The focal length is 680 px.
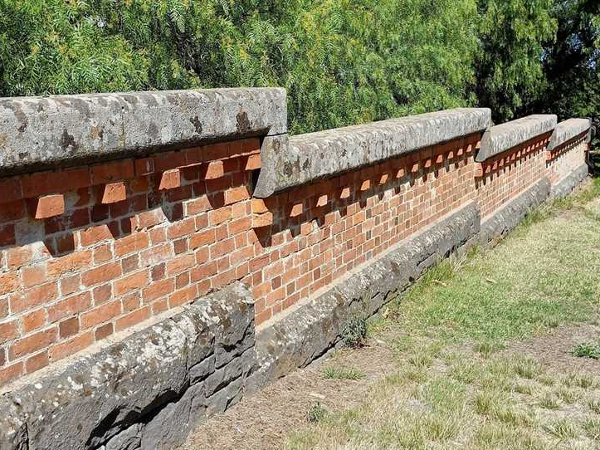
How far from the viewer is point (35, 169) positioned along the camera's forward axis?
247cm

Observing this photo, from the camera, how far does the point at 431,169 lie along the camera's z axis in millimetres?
6669

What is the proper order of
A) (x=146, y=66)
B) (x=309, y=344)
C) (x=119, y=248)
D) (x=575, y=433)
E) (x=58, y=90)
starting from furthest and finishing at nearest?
(x=146, y=66), (x=58, y=90), (x=309, y=344), (x=575, y=433), (x=119, y=248)

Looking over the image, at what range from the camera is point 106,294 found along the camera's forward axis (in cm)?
297

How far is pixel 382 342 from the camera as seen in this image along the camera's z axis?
5.08m

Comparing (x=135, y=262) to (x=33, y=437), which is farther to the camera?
(x=135, y=262)

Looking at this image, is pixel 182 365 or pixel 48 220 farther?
pixel 182 365

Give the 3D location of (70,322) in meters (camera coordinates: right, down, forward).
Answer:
(-0.95, 0.41, 2.79)

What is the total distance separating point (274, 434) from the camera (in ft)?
11.7

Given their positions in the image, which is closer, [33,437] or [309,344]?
[33,437]

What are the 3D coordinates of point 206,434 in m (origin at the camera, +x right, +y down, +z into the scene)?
(-0.48, 1.08, 3.47)

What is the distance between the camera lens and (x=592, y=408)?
4.03 metres

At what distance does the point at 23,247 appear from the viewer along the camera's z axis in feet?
8.30

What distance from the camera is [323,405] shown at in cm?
395

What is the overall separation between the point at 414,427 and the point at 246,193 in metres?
1.58

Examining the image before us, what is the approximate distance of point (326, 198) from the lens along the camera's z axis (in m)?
4.76

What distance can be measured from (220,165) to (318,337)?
4.97 ft

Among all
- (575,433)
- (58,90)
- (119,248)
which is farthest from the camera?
(58,90)

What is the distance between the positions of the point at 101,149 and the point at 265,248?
1.63 m

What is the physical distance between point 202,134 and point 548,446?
2.37m

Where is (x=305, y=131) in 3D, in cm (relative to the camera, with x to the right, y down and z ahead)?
(8, -124, 902)

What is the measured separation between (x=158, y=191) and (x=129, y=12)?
4.25 metres

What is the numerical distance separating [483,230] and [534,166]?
3.21 metres
